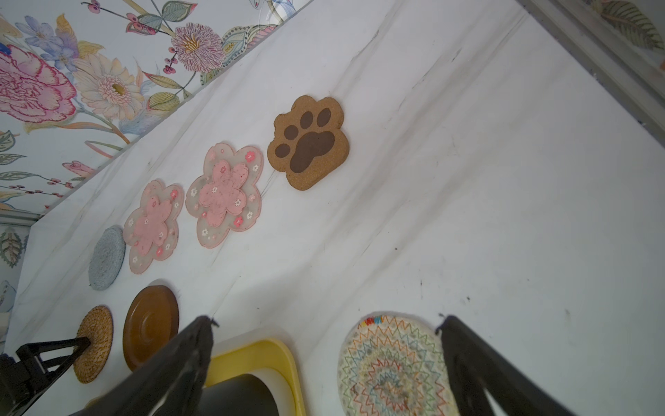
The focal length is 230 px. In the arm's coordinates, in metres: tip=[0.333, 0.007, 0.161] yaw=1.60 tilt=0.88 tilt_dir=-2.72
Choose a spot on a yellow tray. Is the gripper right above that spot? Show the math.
Yellow tray: pixel (264, 354)
Spot straight below the gripper: (386, 300)
Error right in the picture ≈ -0.134 m
Error up in the picture ≈ -0.054 m
Picture right, in the arm's axes = (cos(yaw), sin(yaw)) = (cos(1.60), sin(1.60)) = (-0.029, 1.000)
Picture up, in the arm's axes = (-sin(yaw), cos(yaw)) = (-1.000, -0.029)
Move = error right × picture right + error up × picture up = -0.134 × (-0.029, 1.000) + (-0.054) × (-1.000, -0.029) = (0.058, -0.132) m
Goal = tip + move = (0.333, 0.007) + (0.058, -0.132) = (0.391, -0.125) m
Distance to move = √(0.058² + (-0.132)²) = 0.144 m
Lined up (within 0.02 m)? 0.144 ≥ 0.02, so no
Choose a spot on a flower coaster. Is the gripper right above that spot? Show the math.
Flower coaster: pixel (222, 201)
Spot straight below the gripper: (386, 300)
Error right in the picture ≈ -0.229 m
Error up in the picture ≈ 0.123 m
Picture right, in the arm's axes = (cos(yaw), sin(yaw)) = (cos(1.60), sin(1.60)) = (-0.029, 1.000)
Picture up, in the arm's axes = (-sin(yaw), cos(yaw)) = (-1.000, -0.029)
Move = error right × picture right + error up × picture up = -0.229 × (-0.029, 1.000) + 0.123 × (-1.000, -0.029) = (-0.116, -0.233) m
Goal = tip + move = (0.333, 0.007) + (-0.116, -0.233) = (0.217, -0.226) m
Distance to move = √((-0.116)² + (-0.233)²) = 0.260 m
Lined up (within 0.02 m)? 0.260 ≥ 0.02, so no
